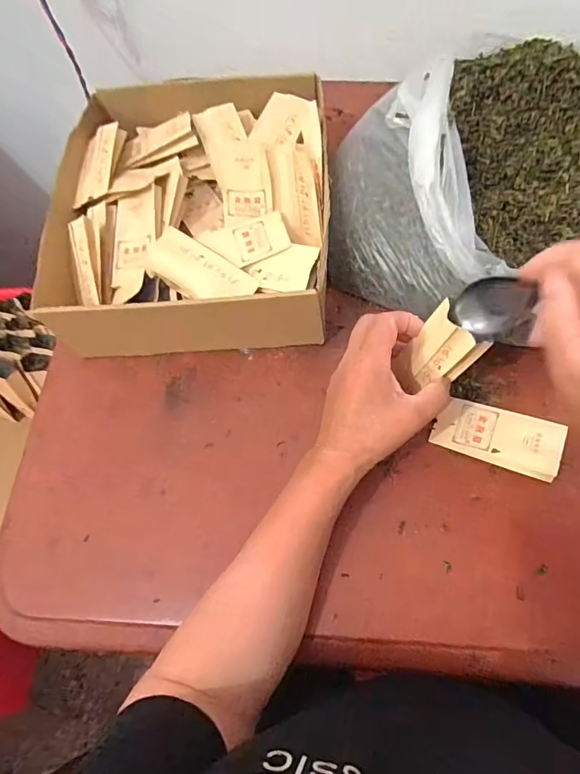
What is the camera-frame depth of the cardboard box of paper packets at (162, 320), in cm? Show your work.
Opposite edges: (45, 219), (329, 219)
Physical size across the line of sight ≈ 31.1 cm
Apparent size = 329 - 45 = 284 px
Focal length ≈ 460 px
Depth = focal length * physical size / apparent size = 460 * 31.1 / 284 = 50.4 cm
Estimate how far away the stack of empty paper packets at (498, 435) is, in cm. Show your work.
Opposite edges: (437, 416), (562, 457)
Physical size across the line of sight ≈ 11.9 cm
Apparent size = sqrt((562 - 437)^2 + (457 - 416)^2) = 132 px
Depth = focal length * physical size / apparent size = 460 * 11.9 / 132 = 41.5 cm
